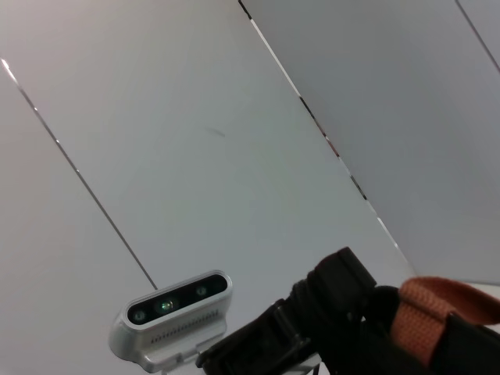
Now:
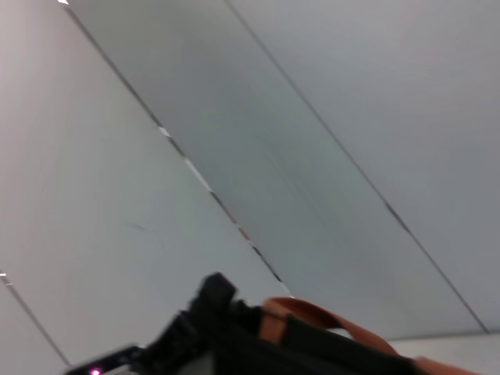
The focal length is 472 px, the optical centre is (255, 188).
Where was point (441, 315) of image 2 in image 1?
out of view
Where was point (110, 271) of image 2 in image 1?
[188, 177]
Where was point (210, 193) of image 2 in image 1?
[299, 98]
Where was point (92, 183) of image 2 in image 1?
[172, 80]
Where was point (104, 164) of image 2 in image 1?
[185, 58]
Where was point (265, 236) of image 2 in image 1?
[359, 153]
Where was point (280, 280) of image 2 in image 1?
[371, 202]
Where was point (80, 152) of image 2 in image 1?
[160, 44]
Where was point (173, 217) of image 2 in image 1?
[256, 124]
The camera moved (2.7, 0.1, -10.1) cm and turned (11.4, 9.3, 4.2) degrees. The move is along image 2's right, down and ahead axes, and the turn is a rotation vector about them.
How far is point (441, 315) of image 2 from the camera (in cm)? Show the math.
In image 1: out of view, so can't triangulate
Depth by eye: about 69.2 cm
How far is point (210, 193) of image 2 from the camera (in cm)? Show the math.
In image 1: (299, 98)
Lens distortion: small
Without the rotation = (299, 98) rotated by (-11.4, -9.3, -4.2) degrees = (219, 193)
Parallax in x = 219 - 210 = 9 px, too small to triangulate
Depth by eye: about 98.1 cm
